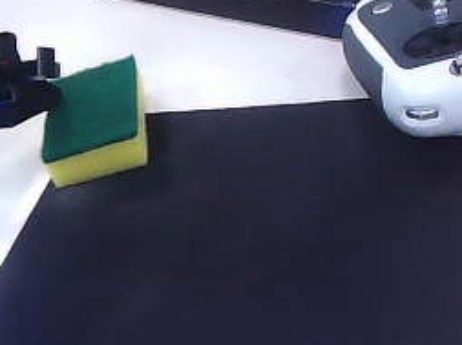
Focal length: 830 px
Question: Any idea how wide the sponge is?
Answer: 7.3 centimetres

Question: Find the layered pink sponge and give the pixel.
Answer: no layered pink sponge visible

